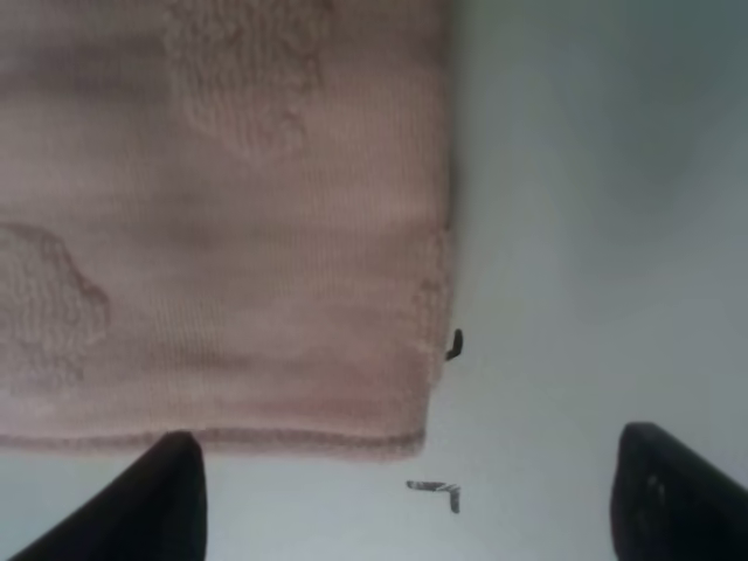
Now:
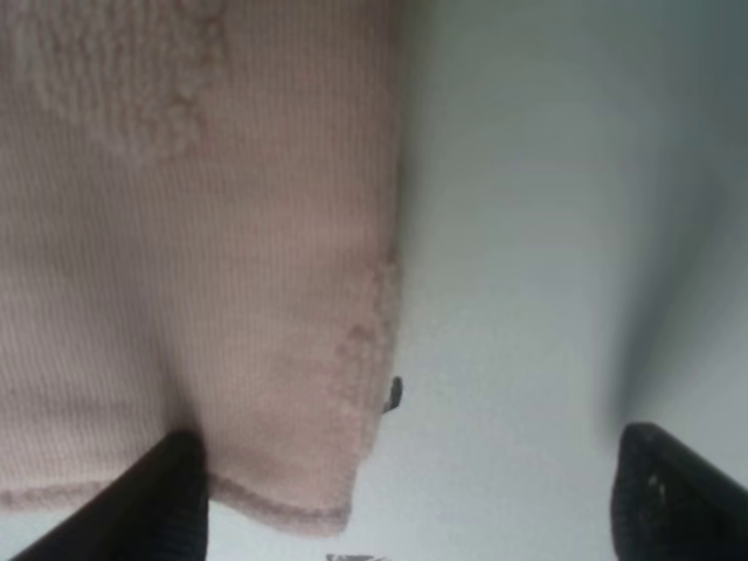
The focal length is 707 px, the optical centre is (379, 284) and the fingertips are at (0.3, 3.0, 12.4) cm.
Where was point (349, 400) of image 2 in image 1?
[424, 339]
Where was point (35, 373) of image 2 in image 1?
[179, 330]
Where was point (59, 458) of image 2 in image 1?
[191, 404]
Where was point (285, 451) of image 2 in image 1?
[374, 387]
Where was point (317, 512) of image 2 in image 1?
[400, 438]
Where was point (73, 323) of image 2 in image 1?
[209, 289]
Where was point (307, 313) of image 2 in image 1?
[387, 272]
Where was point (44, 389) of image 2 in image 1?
[185, 344]
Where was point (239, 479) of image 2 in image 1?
[335, 420]
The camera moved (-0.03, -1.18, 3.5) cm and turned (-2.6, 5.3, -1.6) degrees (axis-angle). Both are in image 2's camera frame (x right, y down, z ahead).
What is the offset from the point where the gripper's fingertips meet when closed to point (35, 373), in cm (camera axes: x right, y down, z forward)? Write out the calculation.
Same point in image 1: (179, 330)
Lens distortion: small
Without the rotation = (179, 330) rotated by (2.6, -5.3, 1.6) degrees = (106, 292)
Parallax in y = 292 - 373 = -81 px
Pixels from centre = 292 - 284 = 8 px
Depth = (focal length * move down - pixels from centre * move ahead) / parallax = (707 * (-1.18) - 8 * 3.5) / (-81) = (-834.26 - 28) / (-81) = -862.26 / (-81) = 10.6 cm
Right of the camera = (x - centre x) * depth / focal length = (35 - 379) * 10.6 / 707 = -5.2 cm
Down from the camera = (y - centre y) * depth / focal length = (373 - 284) * 10.6 / 707 = 1.3 cm
From the fingertips = (right, down, depth) - fingertips = (-5.2, 1.3, 10.6) - (0.3, 3.0, 12.4) = (-5.5, -1.7, -1.8) cm
Would the fingertips close on that exact spot? no
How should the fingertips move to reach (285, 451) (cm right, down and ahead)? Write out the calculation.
Same point in image 1: (374, 387)
Lens distortion: small
Without the rotation = (374, 387) rotated by (2.6, -5.3, 1.6) degrees = (306, 354)
Parallax in y = 354 - 451 = -97 px
Pixels from centre = 354 - 284 = 70 px
Depth = (focal length * move down - pixels from centre * move ahead) / parallax = (707 * (-1.18) - 70 * 3.5) / (-97) = (-834.26 - 245) / (-97) = -1079.26 / (-97) = 11.1 cm
Right of the camera = (x - centre x) * depth / focal length = (285 - 379) * 11.1 / 707 = -1.5 cm
Down from the camera = (y - centre y) * depth / focal length = (451 - 284) * 11.1 / 707 = 2.6 cm
From the fingertips = (right, down, depth) - fingertips = (-1.5, 2.6, 11.1) - (0.3, 3.0, 12.4) = (-1.8, -0.4, -1.3) cm
Would the fingertips close on that exact spot? yes
